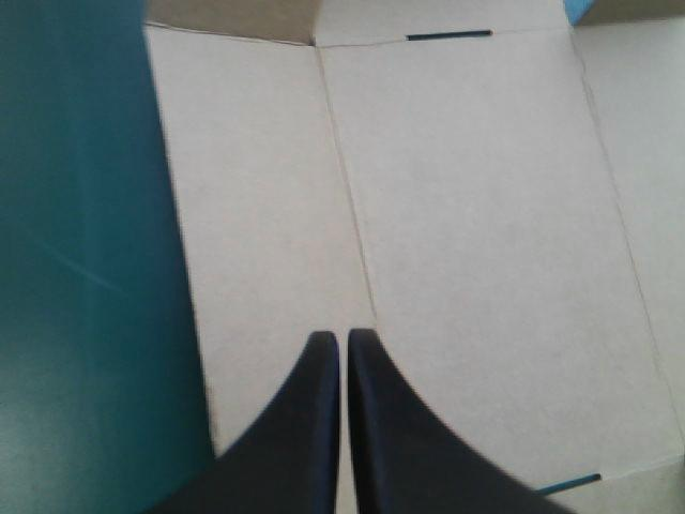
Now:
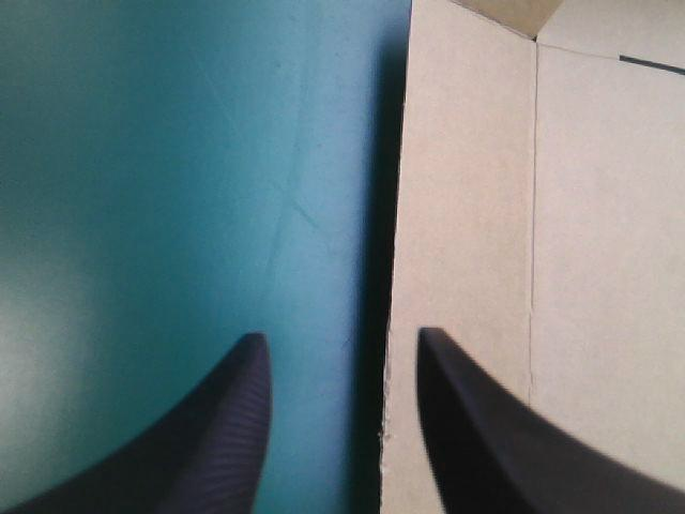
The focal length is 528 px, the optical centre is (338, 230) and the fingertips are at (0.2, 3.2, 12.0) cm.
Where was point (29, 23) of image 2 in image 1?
out of view
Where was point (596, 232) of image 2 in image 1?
[425, 223]
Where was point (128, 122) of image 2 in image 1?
out of view
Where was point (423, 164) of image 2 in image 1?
[208, 210]
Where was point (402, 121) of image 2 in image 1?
[173, 173]
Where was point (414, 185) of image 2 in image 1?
[202, 234]
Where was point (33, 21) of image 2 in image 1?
out of view
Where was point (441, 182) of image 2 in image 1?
[235, 222]
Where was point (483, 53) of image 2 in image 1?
[253, 75]
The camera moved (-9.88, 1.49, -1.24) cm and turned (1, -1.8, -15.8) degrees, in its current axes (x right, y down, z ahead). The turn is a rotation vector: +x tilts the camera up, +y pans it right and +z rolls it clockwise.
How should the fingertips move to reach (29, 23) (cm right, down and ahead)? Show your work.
In image 1: out of view, so can't triangulate
Estimated depth ≈ 27.6 cm
Right of the camera ≈ -15.9 cm
Down from the camera ≈ -10.7 cm
From the fingertips = (right, down, depth) - fingertips = (-15.9, -10.7, 27.6) - (0.2, 3.2, 12.0) = (-16.1, -13.9, 15.6) cm
Between the fingers? no
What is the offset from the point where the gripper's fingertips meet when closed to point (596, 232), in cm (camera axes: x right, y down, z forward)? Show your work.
In image 1: (425, 223)
Lens distortion: small
With the camera's turn undone = (425, 223) rotated by (-1, 1.8, 15.8) degrees = (439, 258)
Disparity in x = 439 - 596 = -157 px
Pixels from centre = 439 - 338 = 101 px
Depth = (focal length * move right - pixels from centre * move ahead) / disparity = (528 * (-9.88) - 101 * (-1.24)) / (-157) = (-5216.64 - (-125.24)) / (-157) = -5091.4 / (-157) = 32.4 cm
Right of the camera ≈ 15.7 cm
Down from the camera ≈ 0.1 cm
From the fingertips = (right, down, depth) - fingertips = (15.7, 0.1, 32.4) - (0.2, 3.2, 12.0) = (15.5, -3.1, 20.4) cm
Between the fingers? no
